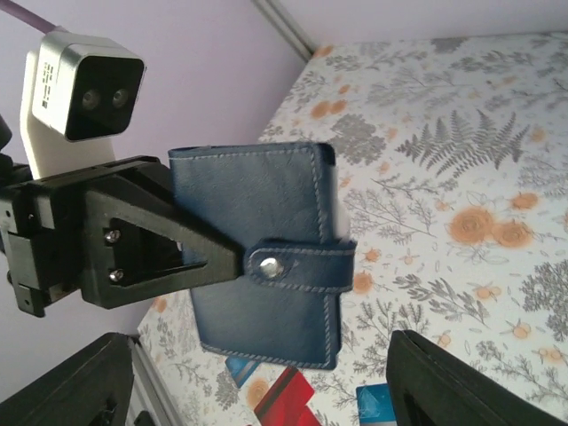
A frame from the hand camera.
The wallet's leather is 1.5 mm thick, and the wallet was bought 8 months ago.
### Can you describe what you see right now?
A black robot gripper holds a dark blue stitched wallet with a snap strap above a leaf-patterned surface, with some red and blue items lying below.

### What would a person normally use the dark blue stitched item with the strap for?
Carrying cash and cards

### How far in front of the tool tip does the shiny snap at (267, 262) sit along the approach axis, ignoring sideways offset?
70 mm

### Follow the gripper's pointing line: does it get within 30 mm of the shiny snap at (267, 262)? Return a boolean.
true

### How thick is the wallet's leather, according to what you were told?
1.5 mm

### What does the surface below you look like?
It is a pale surface printed with grey ferns and leaves and orange spots.

